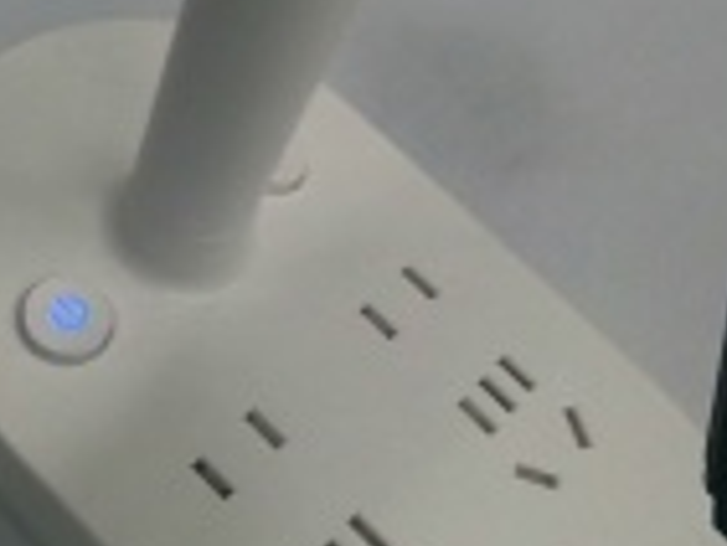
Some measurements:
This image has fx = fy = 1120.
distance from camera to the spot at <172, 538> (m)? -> 0.174 m.
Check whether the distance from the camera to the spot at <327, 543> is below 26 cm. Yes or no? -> Yes.
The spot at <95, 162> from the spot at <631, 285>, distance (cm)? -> 13.3 cm.
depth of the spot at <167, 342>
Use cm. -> 18.9 cm.
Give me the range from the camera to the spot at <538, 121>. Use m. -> 0.285 m.
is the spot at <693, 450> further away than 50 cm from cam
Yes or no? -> No.
